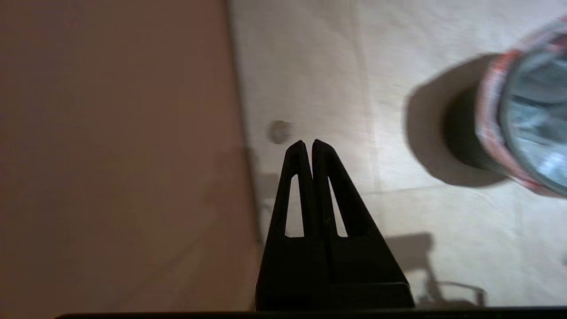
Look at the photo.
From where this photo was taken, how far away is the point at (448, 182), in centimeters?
67.8 centimeters.
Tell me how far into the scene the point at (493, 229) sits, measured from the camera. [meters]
0.666 meters.
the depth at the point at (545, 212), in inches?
25.6 inches.
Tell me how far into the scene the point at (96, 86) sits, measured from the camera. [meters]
0.250 meters.
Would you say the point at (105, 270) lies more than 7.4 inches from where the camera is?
Yes.
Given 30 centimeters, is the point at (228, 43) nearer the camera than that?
No.
